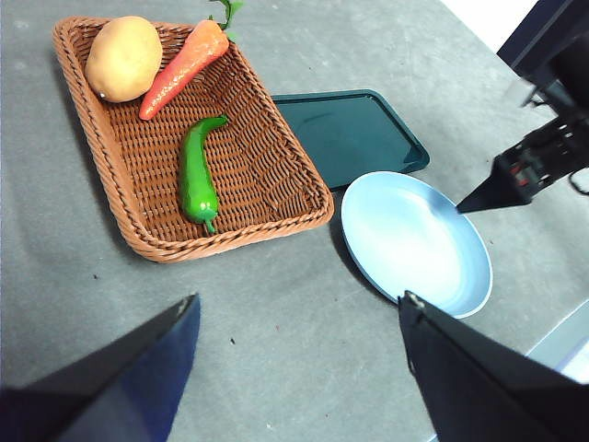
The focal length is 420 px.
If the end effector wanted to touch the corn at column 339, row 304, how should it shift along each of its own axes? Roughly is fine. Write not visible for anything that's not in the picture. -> not visible
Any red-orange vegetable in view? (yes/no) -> yes
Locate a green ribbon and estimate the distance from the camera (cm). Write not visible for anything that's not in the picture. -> not visible
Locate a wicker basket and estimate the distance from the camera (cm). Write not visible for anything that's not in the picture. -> column 102, row 137, 35 centimeters
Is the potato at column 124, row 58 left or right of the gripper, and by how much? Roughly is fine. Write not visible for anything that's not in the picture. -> left 17 centimeters
